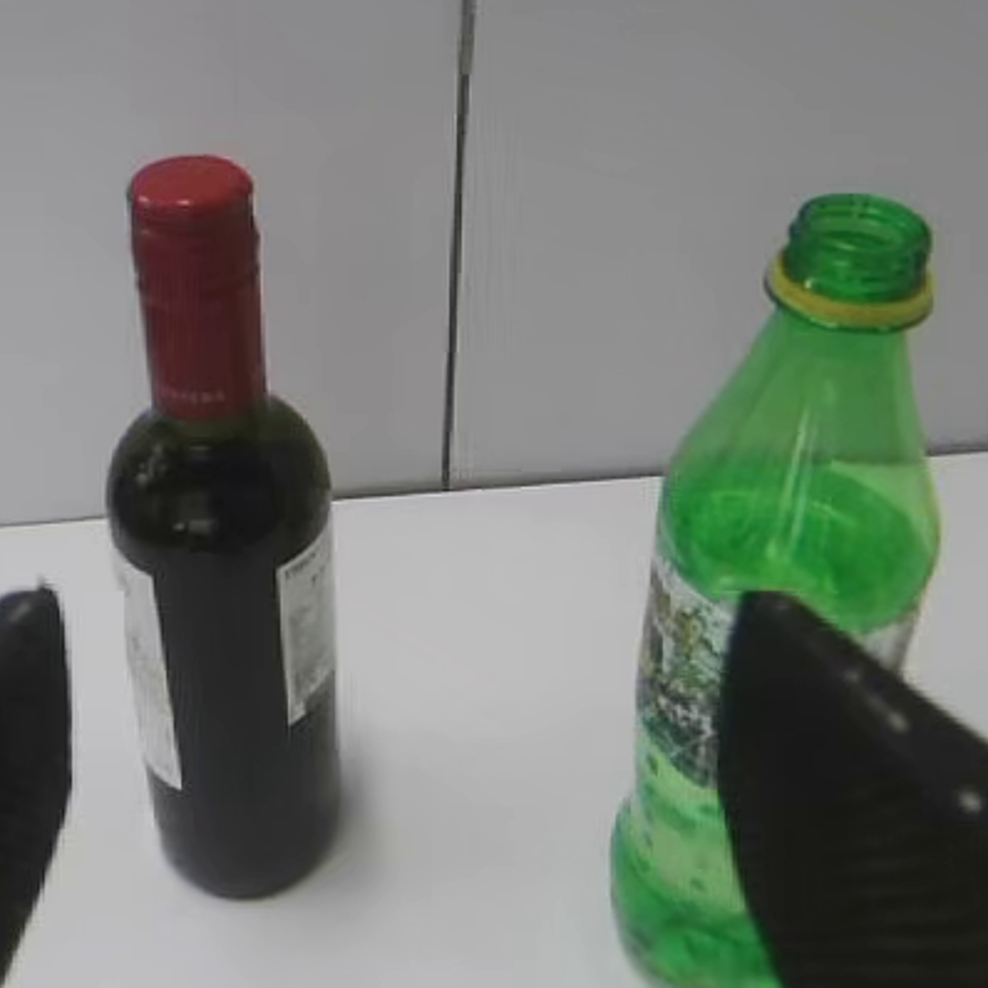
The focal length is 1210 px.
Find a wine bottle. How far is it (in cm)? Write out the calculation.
Pixel: (217, 472)
Edges: (113, 531), (329, 523)
Apparent span = sqrt((329 - 113)^2 + (531 - 523)^2) = 216 px
Actual span ≈ 5.5 cm
Depth = focal length * actual span / apparent span = 1210 * 5.5 / 216 = 30.8 cm
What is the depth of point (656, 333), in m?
0.50
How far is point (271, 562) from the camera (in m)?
0.31
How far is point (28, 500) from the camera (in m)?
0.50
